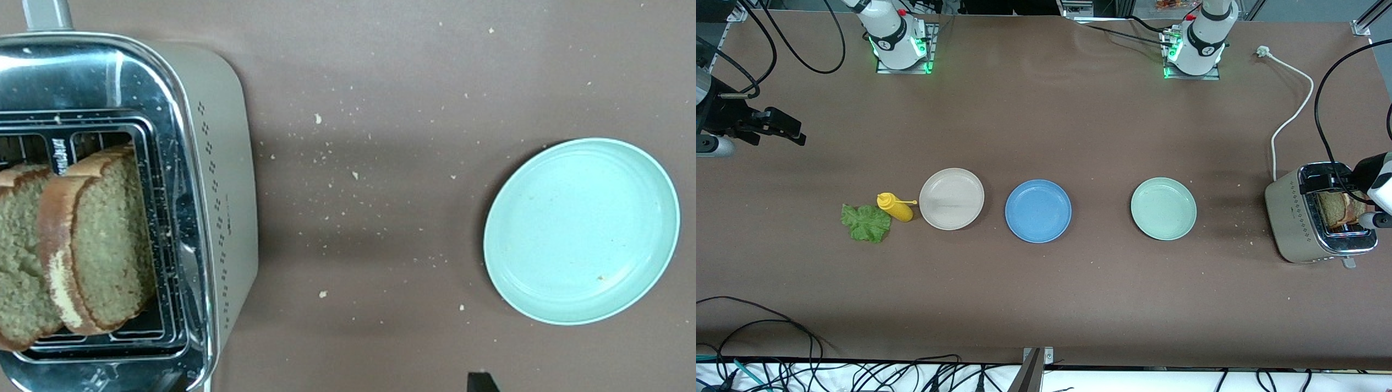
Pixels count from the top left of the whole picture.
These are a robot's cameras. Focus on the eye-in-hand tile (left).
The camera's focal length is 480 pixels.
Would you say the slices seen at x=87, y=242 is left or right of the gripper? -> Left
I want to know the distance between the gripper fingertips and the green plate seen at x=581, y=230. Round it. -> About 41 centimeters
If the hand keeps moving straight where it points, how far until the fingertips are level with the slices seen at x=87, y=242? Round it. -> About 10 centimeters
